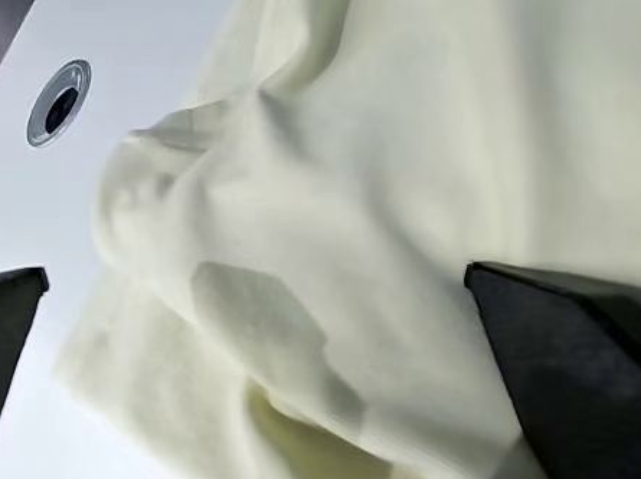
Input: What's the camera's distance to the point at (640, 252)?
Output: ~9.0 centimetres
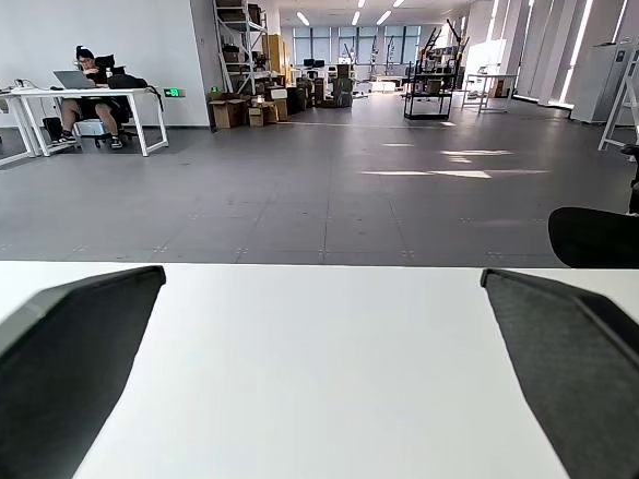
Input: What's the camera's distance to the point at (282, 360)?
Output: ~28.9 centimetres
